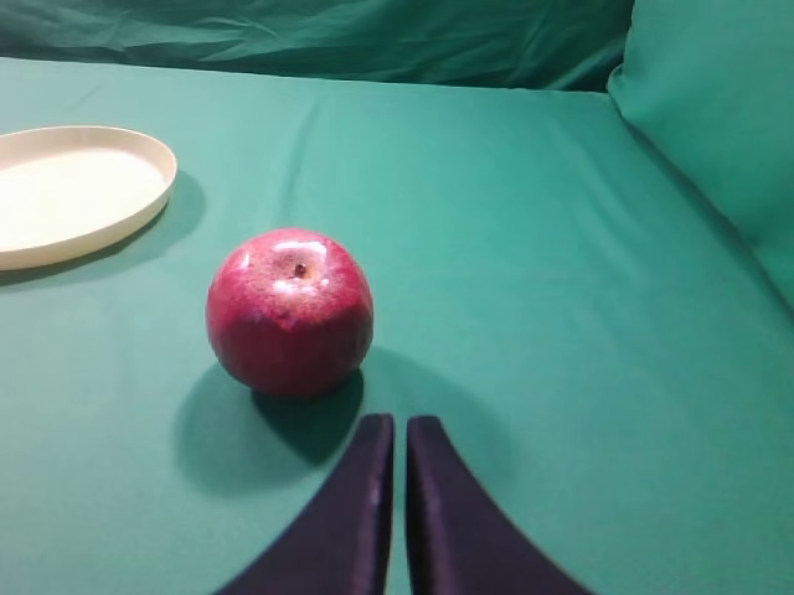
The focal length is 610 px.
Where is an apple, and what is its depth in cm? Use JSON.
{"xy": [289, 310], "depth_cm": 26.4}
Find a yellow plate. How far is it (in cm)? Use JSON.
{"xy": [75, 196], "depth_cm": 45.1}
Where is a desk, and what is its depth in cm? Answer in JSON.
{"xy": [558, 310], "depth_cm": 37.3}
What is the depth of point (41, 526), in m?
0.25
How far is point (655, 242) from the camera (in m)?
0.44
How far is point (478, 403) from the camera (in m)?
0.31
